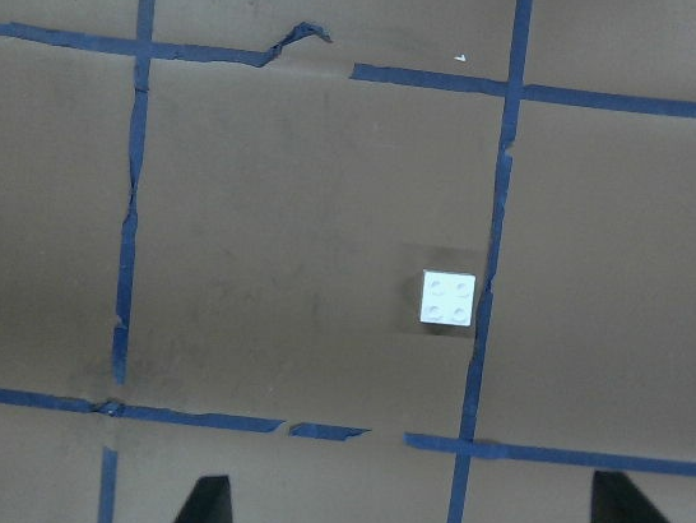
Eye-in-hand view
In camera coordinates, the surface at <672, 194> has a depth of 15.0 in.
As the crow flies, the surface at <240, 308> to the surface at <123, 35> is 7.5 in.
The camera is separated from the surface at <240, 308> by 15.6 in.
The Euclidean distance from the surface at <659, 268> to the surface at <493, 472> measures 7.0 in.
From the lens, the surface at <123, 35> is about 15.2 in away.
